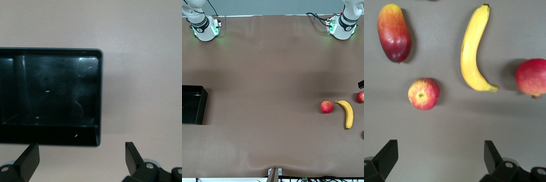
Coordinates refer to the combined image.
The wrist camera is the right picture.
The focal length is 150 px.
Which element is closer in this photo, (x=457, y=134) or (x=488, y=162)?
(x=488, y=162)

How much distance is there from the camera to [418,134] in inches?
16.51

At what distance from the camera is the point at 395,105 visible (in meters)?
0.401

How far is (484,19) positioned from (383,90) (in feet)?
1.007

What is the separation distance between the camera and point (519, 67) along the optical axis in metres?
0.318

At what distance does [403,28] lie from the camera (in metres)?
0.307

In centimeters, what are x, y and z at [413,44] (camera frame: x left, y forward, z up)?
(10.3, 35.7, 11.3)

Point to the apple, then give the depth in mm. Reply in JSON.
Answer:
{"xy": [424, 93], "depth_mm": 321}

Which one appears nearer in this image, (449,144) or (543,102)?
(543,102)

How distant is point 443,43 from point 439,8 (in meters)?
0.075

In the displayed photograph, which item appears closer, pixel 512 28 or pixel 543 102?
pixel 512 28

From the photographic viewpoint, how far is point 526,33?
13.13 inches

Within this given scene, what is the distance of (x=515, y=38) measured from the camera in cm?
33.7

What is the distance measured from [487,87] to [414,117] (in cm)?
21.4

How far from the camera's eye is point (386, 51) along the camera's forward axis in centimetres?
31.3

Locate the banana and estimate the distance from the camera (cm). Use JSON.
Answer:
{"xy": [473, 49], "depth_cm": 31.6}

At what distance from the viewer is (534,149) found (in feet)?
1.330

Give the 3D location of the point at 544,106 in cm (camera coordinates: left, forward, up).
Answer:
(-22.4, 37.3, -4.0)

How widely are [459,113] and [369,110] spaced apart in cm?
25.8
